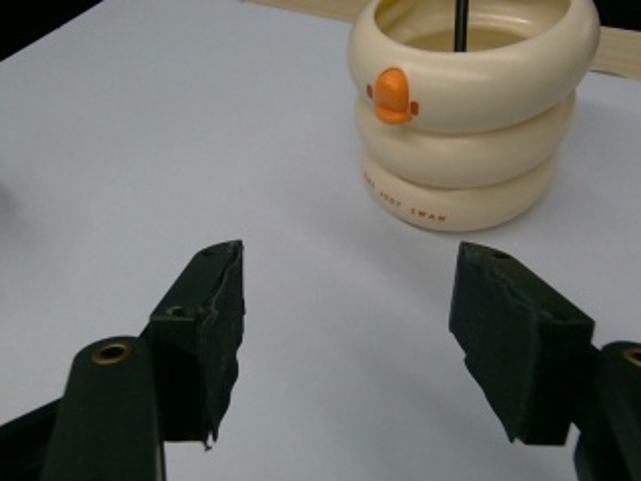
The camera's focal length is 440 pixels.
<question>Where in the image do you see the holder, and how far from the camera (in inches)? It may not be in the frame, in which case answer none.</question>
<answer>x=467, y=121, 6.8in</answer>
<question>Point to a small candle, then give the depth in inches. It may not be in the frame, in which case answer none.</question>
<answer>none</answer>
